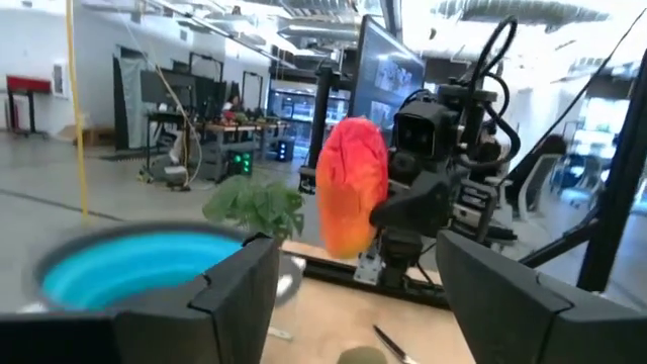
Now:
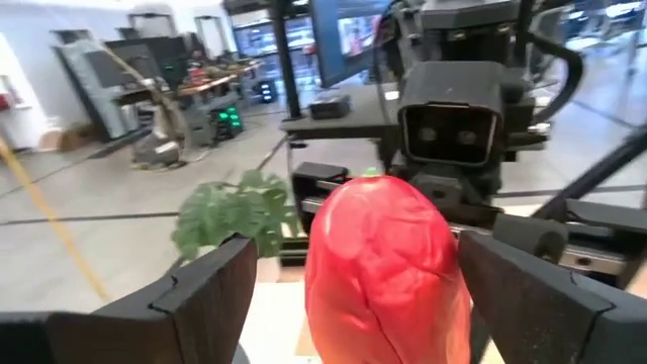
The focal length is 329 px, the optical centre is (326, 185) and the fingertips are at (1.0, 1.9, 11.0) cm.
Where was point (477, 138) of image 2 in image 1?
[427, 138]
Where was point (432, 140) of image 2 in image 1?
[409, 137]
